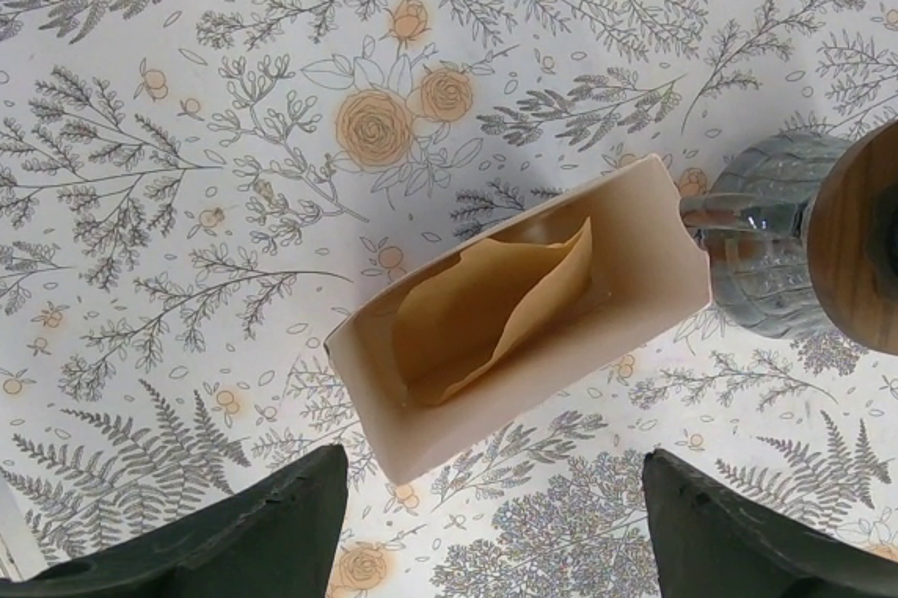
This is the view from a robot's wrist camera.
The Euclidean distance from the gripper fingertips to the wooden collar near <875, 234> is 20 centimetres.
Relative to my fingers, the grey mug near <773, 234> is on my right.
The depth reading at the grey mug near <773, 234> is 27 centimetres.
